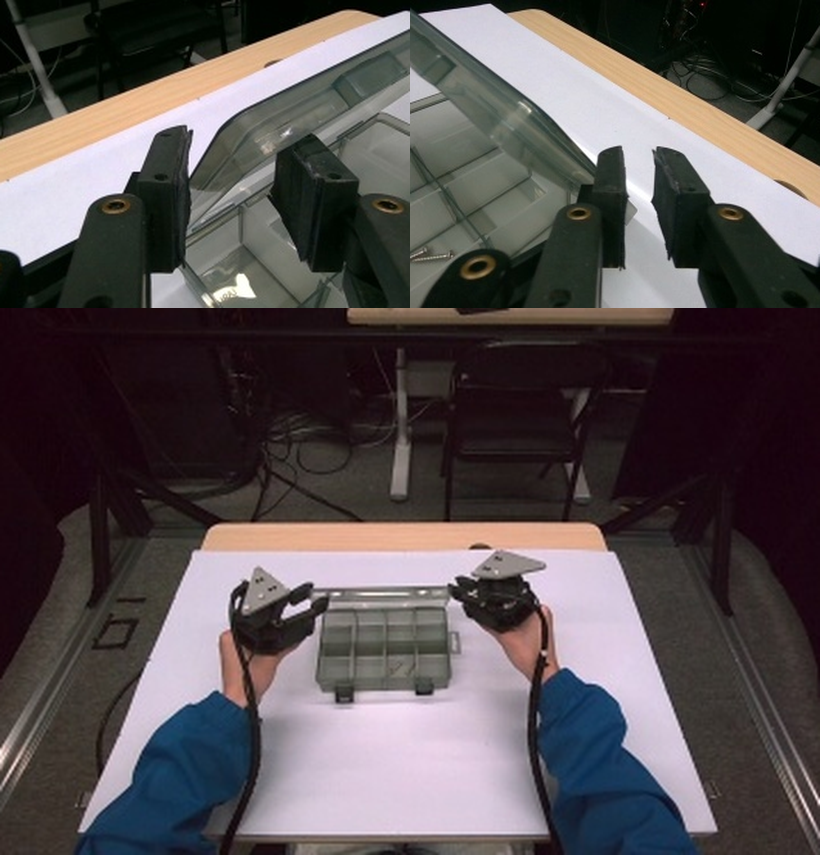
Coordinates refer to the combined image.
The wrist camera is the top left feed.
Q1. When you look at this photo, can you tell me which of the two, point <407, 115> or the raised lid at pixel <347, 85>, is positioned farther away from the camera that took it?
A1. point <407, 115>

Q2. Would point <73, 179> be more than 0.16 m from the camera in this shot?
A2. Yes.

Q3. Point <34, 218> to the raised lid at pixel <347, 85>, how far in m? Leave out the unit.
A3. 0.247

